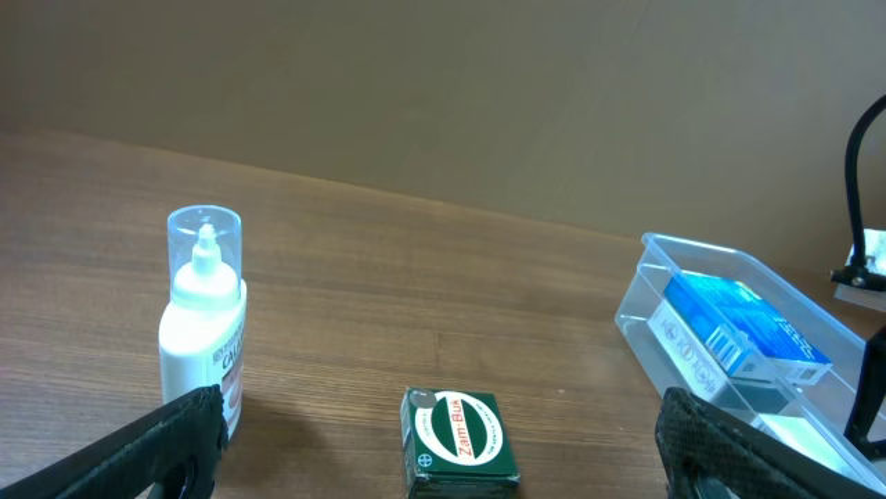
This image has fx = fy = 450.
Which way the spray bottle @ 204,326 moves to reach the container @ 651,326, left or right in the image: right.
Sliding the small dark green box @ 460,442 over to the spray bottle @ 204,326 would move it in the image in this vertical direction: up.
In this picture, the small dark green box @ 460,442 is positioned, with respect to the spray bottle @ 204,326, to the right.
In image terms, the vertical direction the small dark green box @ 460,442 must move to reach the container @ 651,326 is up.
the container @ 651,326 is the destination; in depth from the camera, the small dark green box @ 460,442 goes farther
